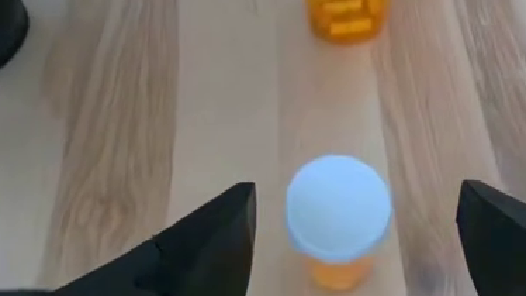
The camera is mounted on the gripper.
Need to align with the small orange medicine bottle: what's my horizontal and vertical correction, in m?
Left by 0.005 m, down by 0.006 m.
